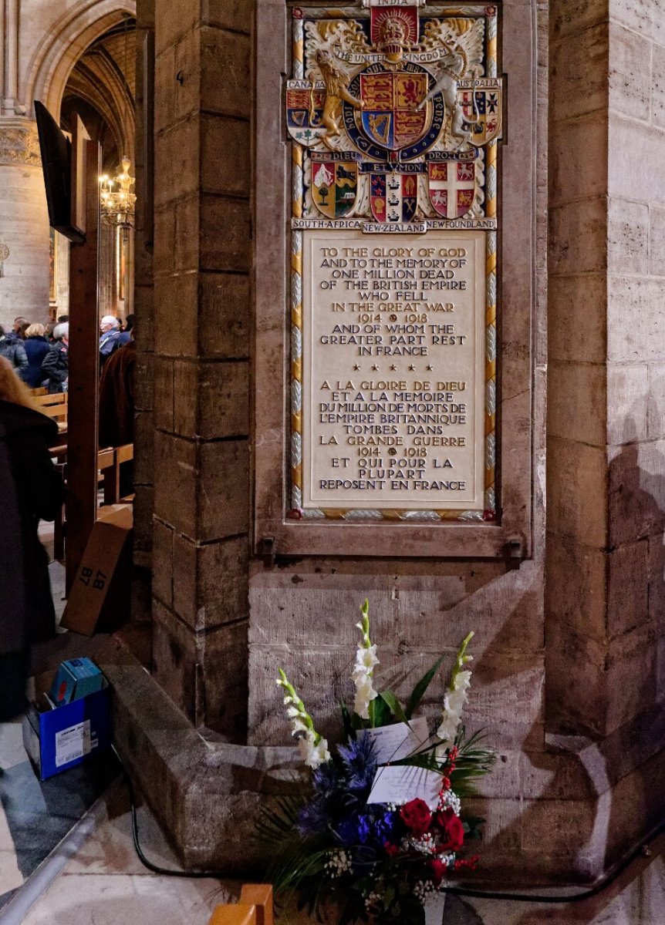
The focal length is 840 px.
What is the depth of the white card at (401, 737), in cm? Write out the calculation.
Opposite edges: (373, 747), (429, 733)
Real size ≈ 18.5 cm
Apparent size = sqrt((429 - 373)^2 + (747 - 733)^2) = 58 px
Distance = focal length * real size / apparent size = 840 * 18.5 / 58 = 267.9 cm
